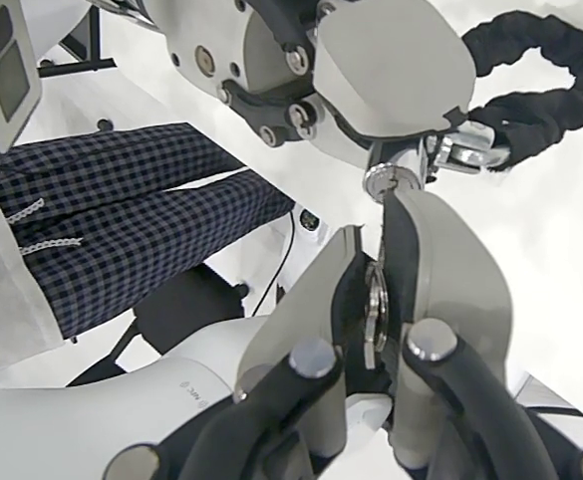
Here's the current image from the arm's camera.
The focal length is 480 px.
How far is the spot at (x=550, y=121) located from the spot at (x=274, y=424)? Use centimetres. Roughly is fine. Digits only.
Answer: 14
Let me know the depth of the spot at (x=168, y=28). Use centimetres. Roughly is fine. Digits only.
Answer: 19
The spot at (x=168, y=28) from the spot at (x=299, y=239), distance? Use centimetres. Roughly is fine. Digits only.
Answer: 85
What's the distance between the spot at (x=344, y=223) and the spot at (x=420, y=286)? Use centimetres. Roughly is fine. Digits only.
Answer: 50
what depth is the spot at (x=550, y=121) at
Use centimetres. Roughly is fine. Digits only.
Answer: 16
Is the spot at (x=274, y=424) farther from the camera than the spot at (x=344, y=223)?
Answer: No.
